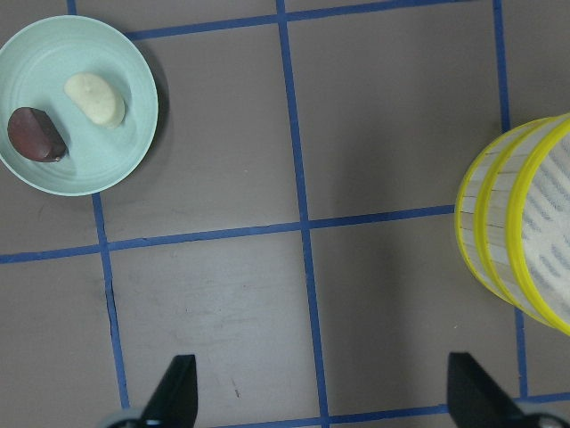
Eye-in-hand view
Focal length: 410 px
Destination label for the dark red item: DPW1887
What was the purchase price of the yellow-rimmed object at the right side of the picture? The photo cannot show that
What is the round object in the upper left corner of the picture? A pale plate
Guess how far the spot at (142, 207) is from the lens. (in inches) Close to 19.2 inches.
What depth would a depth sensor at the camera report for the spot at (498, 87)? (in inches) I'd estimate 18.5 inches.
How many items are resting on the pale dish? Two
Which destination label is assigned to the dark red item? DPW1887
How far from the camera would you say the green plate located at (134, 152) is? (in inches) The green plate located at (134, 152) sits about 18.7 inches away.
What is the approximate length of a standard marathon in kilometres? A standard marathon is approximately 42.2 kilometres long.
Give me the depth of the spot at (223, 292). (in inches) It's about 19.4 inches away.
